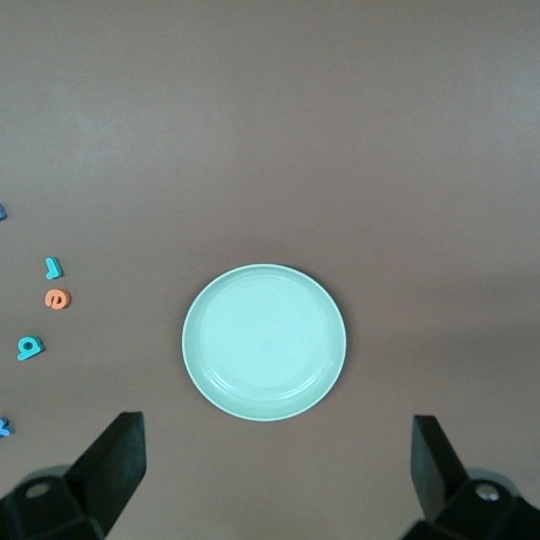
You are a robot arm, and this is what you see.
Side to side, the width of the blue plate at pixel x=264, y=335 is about 198 millimetres.
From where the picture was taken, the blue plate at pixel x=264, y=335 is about 569 millimetres away.
